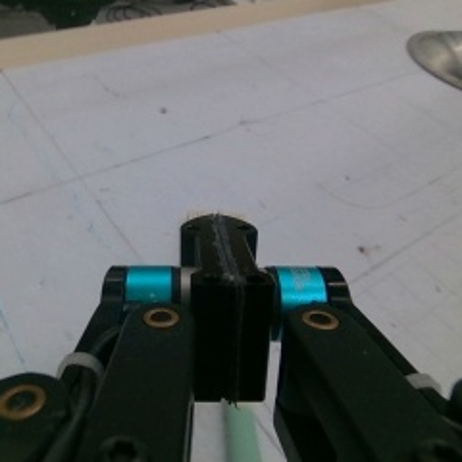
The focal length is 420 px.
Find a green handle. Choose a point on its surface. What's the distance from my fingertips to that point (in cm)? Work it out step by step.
Where the fingertips would meet: at (208, 258), depth: about 11.4 cm
Green handle: at (241, 436), depth: about 15.0 cm
Ahead = object depth - fingertip depth = 15.0 - 11.4 = 3.6 cm
Right of the fingertips: about 1.5 cm
Down from the fingertips: about 6.7 cm
Distance = sqrt(ahead^2 + right^2 + down^2) = sqrt(3.6^2 + 1.5^2 + 6.7^2) = 7.8 cm
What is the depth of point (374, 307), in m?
0.20
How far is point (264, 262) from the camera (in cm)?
20.5
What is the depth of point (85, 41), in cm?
34.3
